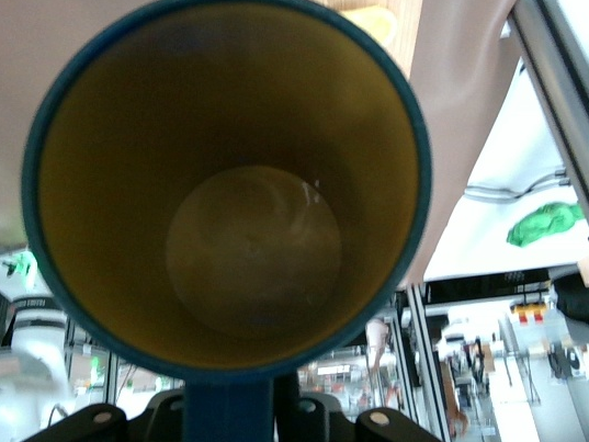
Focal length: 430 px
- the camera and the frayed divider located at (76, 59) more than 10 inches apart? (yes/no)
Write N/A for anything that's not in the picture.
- N/A
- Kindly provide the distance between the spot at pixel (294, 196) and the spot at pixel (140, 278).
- about 2.7 inches
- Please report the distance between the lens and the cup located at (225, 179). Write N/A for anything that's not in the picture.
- about 6.9 inches
